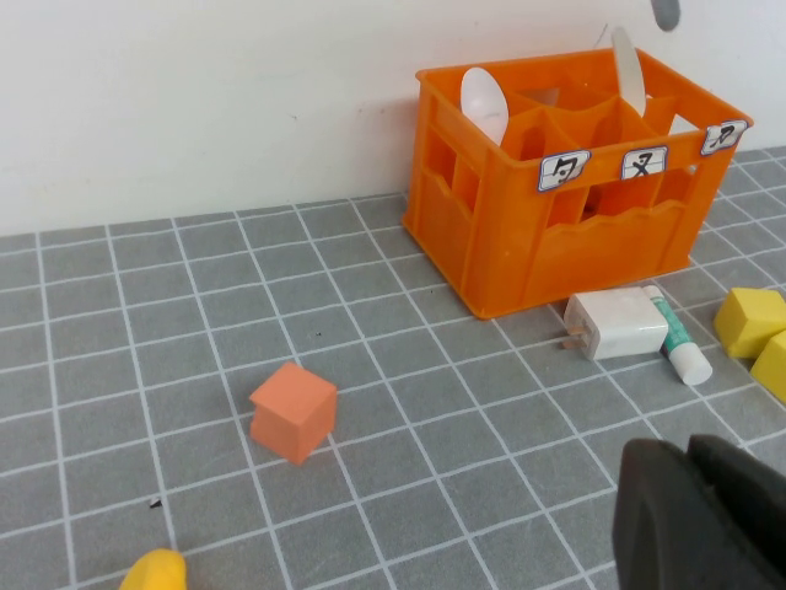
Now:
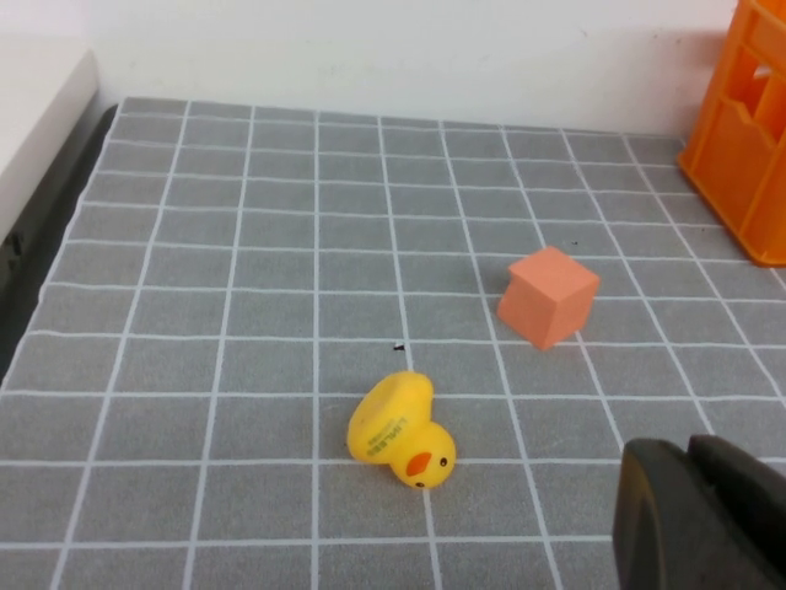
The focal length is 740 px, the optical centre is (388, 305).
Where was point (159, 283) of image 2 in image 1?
out of view
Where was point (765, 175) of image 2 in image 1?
[468, 244]
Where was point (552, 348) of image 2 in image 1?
[307, 460]
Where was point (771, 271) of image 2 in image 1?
[492, 321]
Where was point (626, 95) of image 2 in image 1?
[347, 164]
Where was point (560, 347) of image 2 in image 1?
[315, 456]
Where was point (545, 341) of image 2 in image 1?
[299, 456]
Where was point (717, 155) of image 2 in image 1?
[431, 221]
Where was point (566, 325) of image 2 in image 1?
[316, 434]
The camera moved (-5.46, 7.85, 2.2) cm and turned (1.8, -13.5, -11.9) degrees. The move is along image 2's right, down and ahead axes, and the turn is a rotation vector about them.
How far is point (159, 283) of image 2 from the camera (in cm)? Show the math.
Match in image 1: out of view, so can't triangulate
Estimated depth: about 41.8 cm
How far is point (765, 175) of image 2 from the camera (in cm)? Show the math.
Match in image 1: (468, 244)
Lens distortion: small
Corrected for the turn = (468, 244) rotated by (-1.8, 13.5, 11.9) degrees = (660, 302)
Shift in y = 302 - 175 = 127 px
Pixels from centre = 302 - 305 = -3 px
Depth = (focal length * move down - pixels from centre * move ahead) / shift = (740 * 7.85 - (-3) * 2.2) / 127 = (5809 - (-6.6)) / 127 = 5815.6 / 127 = 45.8 cm
